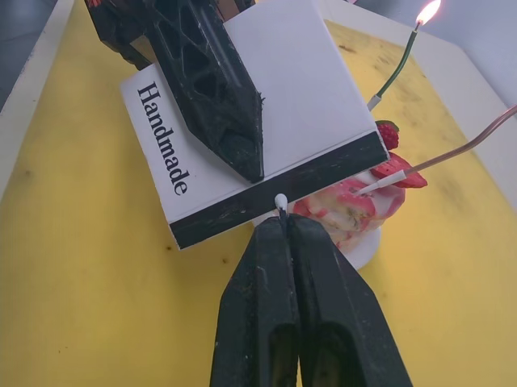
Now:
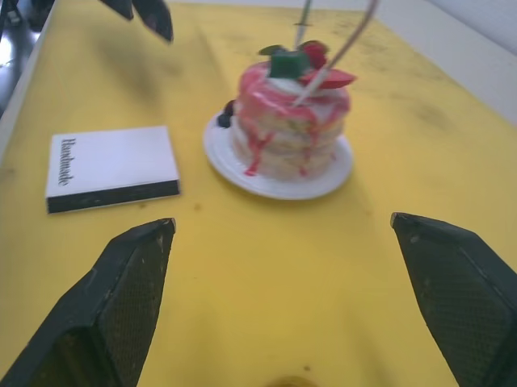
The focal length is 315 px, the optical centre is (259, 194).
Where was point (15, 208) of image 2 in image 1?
[29, 225]
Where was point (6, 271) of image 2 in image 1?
[14, 310]
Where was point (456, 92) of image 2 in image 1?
[475, 166]
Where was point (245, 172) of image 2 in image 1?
hidden
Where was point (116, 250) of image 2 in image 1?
on the gripper
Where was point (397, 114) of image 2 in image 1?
hidden
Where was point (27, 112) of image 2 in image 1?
[49, 94]
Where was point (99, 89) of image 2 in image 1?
hidden
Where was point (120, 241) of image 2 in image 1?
on the gripper
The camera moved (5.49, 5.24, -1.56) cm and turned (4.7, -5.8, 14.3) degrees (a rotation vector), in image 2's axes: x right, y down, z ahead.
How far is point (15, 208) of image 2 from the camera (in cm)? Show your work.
Match in image 1: (29, 225)
Lens distortion: too large to triangulate
Estimated depth ≈ 19.7 cm
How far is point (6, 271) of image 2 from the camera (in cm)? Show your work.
Match in image 1: (14, 310)
Lens distortion: too large to triangulate
Estimated depth ≈ 17.0 cm
